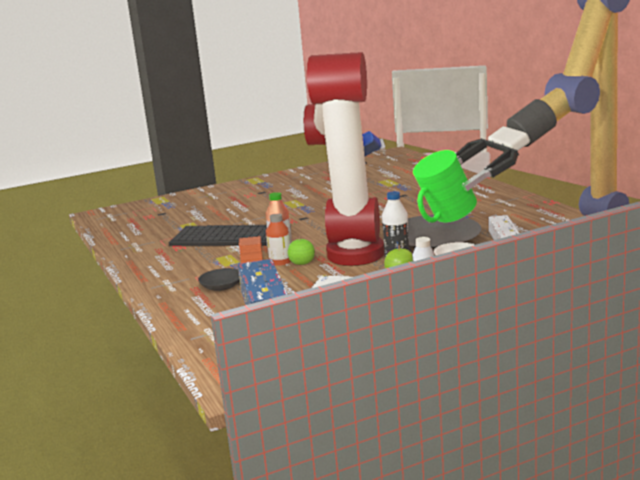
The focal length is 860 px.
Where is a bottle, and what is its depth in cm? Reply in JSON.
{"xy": [278, 240], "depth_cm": 205.2}
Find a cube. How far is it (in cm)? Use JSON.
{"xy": [250, 249], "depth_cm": 208.4}
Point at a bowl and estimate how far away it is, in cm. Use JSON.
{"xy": [219, 279], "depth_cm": 200.6}
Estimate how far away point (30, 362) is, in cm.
335.4
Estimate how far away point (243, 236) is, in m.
2.254
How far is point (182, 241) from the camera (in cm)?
225.9
